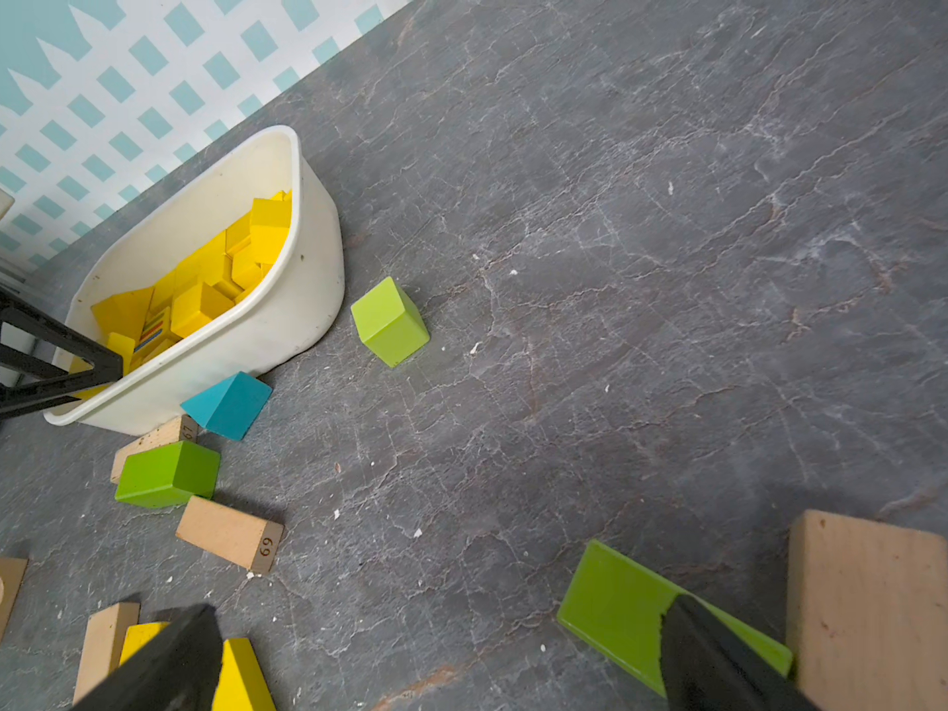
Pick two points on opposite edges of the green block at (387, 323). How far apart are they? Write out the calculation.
True span ≈ 4.1 cm
Opposite edges: (366, 294), (411, 354)
Apparent span = √((411 − 366)² + (354 − 294)²) = 75 px
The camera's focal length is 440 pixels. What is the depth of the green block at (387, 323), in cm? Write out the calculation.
Distance from the camera = focal length × true span / apparent span = 440 × 4.1 / 75 = 24.1 cm
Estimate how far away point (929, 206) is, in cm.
17.3
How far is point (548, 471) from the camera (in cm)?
20.0
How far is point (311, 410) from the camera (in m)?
0.288
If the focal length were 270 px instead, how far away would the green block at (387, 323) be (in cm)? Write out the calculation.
Distance from the camera = focal length × true span / apparent span = 270 × 4.1 / 75 = 14.8 cm
